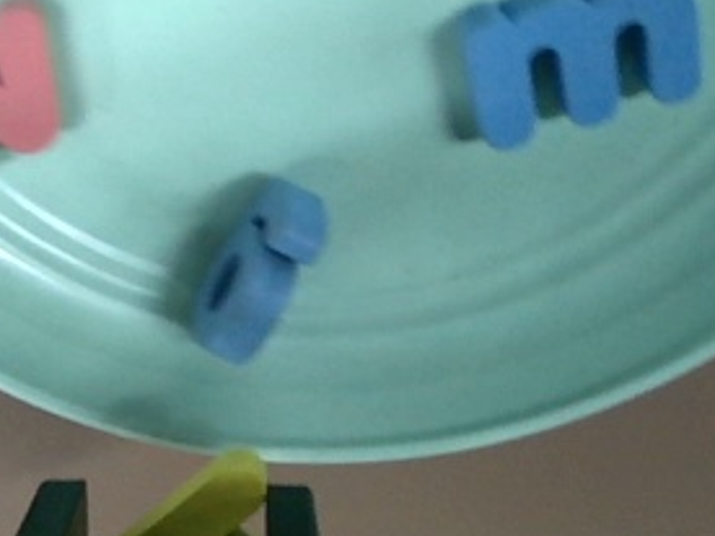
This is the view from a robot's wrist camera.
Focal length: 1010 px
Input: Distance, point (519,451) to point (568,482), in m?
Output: 0.016
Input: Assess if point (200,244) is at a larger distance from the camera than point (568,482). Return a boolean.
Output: false
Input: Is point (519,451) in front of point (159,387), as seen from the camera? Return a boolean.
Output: false
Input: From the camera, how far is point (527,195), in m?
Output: 0.184
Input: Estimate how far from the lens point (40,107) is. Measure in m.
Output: 0.156
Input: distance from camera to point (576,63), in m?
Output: 0.163
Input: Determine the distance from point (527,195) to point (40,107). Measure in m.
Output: 0.087
